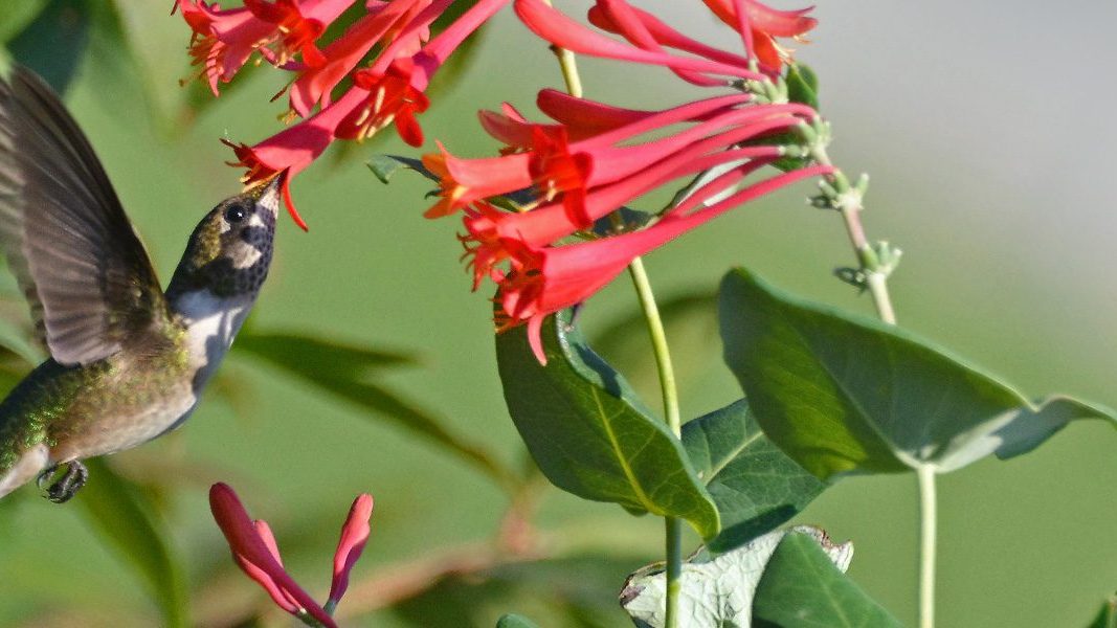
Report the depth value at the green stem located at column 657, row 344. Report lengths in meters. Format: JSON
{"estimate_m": 0.271}

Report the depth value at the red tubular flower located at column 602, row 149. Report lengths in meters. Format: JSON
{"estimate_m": 0.271}

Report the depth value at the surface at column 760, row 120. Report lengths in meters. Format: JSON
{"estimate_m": 0.265}

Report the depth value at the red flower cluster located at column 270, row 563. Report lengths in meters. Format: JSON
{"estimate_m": 0.288}

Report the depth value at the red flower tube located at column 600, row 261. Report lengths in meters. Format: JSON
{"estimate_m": 0.268}

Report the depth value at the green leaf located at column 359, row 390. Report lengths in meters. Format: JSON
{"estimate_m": 0.398}

